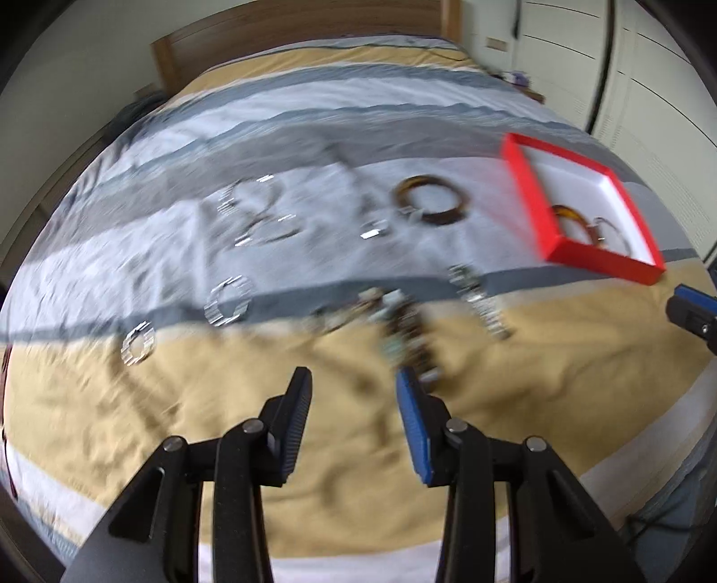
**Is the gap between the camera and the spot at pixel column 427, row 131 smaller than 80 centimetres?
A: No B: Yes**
B

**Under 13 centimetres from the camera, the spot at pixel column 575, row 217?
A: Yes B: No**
B

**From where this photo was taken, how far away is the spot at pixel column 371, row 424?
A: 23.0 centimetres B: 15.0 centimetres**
B

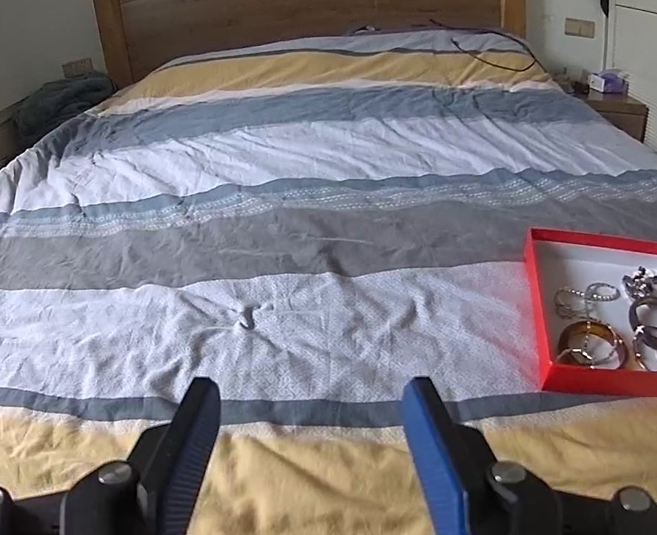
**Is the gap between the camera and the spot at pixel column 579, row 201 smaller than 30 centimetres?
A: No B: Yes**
A

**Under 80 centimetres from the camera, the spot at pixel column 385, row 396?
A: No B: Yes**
B

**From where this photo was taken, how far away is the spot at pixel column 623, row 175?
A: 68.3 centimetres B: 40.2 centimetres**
A

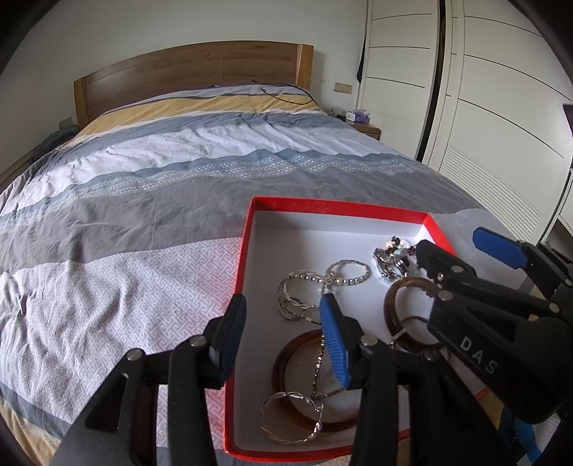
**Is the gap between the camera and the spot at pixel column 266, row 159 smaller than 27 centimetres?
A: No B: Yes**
A

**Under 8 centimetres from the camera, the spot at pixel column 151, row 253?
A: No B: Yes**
A

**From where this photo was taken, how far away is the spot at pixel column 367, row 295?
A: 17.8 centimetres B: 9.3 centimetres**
A

